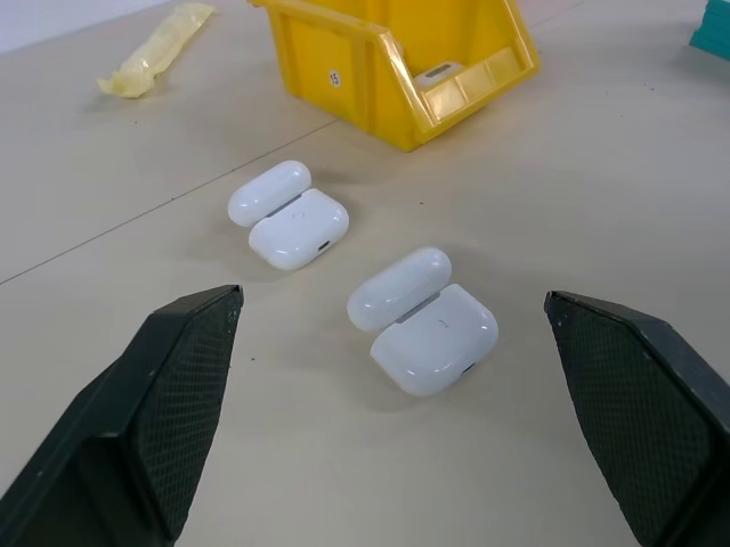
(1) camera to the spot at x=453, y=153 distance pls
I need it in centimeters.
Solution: ~29 cm
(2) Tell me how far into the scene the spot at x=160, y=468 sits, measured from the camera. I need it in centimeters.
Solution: ~6 cm
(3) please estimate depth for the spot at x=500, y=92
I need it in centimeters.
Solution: ~29 cm
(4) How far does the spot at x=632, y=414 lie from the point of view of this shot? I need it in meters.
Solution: ~0.07 m
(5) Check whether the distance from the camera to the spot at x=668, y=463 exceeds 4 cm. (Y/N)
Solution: Y
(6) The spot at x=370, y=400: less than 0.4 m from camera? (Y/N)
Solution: Y
